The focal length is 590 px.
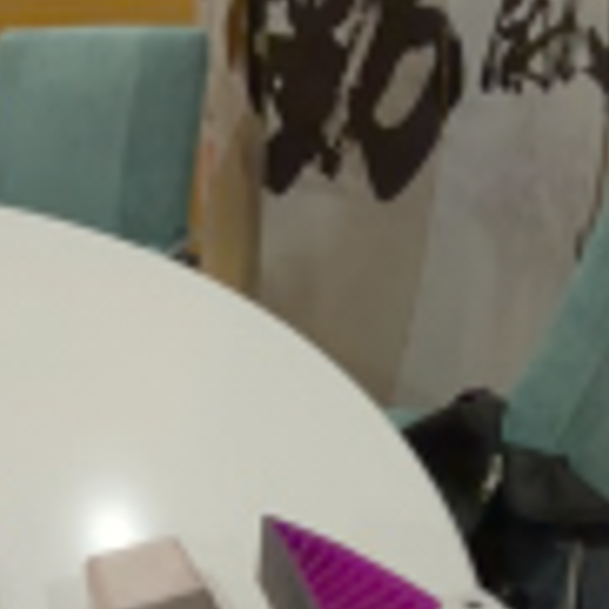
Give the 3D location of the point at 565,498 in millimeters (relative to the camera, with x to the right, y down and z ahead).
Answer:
(231, 154, 435)

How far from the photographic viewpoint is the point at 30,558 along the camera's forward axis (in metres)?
0.21

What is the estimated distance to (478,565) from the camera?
452 millimetres

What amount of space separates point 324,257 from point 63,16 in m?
1.58

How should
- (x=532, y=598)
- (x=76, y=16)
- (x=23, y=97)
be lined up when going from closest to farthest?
(x=532, y=598) < (x=23, y=97) < (x=76, y=16)

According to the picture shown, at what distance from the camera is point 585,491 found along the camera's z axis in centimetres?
43.2

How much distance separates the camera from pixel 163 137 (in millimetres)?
908

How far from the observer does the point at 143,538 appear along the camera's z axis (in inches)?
9.47

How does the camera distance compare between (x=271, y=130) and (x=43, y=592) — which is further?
(x=271, y=130)

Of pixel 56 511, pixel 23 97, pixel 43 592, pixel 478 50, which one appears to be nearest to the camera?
pixel 43 592

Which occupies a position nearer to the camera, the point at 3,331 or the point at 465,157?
the point at 3,331

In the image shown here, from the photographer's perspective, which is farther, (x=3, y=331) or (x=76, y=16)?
(x=76, y=16)

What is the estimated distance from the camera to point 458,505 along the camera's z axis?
1.467ft

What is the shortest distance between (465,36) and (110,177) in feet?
2.54

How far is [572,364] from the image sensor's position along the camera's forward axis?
525 mm

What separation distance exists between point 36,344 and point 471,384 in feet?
3.65

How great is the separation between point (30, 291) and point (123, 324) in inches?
3.87

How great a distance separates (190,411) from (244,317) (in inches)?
4.99

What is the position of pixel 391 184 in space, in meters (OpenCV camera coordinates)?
(0.199, -0.256, 1.254)

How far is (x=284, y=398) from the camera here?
13.98 inches

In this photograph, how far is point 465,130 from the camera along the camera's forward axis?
1.18 metres

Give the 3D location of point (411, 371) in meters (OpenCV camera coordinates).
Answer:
(0.285, 0.169, 1.505)

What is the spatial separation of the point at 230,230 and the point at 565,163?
2.431 feet
